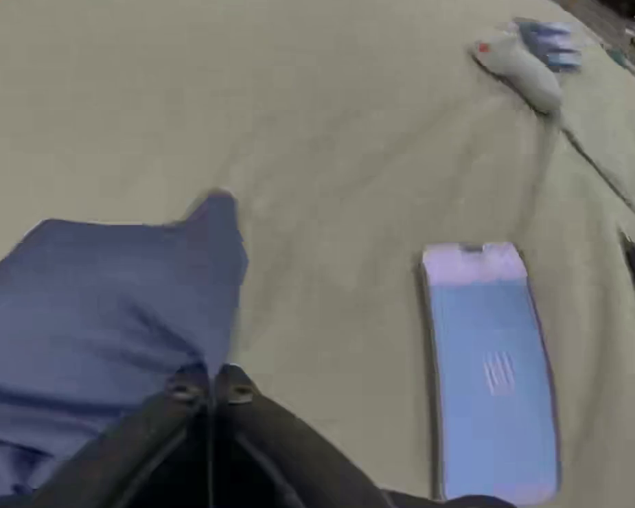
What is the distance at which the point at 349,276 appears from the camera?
23.9 cm

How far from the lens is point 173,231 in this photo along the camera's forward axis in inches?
9.23

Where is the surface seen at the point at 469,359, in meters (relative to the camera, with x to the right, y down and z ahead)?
(0.088, 0.060, 0.211)

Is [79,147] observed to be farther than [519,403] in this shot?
Yes

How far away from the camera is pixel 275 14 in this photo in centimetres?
42.8

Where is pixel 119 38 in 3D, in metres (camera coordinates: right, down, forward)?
(-0.239, -0.272, 0.391)

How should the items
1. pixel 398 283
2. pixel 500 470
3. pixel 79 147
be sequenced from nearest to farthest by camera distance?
pixel 500 470 → pixel 398 283 → pixel 79 147

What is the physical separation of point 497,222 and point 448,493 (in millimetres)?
177

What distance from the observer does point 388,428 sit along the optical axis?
0.195m

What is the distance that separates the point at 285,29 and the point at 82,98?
0.810 feet

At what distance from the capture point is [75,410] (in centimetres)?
13.1

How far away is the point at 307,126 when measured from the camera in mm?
310

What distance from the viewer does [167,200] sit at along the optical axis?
26.0 centimetres

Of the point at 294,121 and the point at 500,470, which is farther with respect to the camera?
the point at 294,121

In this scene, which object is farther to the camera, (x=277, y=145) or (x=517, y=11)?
(x=517, y=11)

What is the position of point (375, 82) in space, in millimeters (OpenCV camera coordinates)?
(61, -158, 349)

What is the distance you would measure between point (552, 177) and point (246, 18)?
15.18 inches

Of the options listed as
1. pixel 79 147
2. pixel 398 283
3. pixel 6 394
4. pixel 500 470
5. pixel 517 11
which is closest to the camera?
pixel 6 394

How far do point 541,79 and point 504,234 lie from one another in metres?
0.199

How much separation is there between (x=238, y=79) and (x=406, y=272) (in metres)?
0.240

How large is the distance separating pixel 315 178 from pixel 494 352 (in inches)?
6.59

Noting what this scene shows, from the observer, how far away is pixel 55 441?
0.123 m

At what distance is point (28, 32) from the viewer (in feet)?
1.352
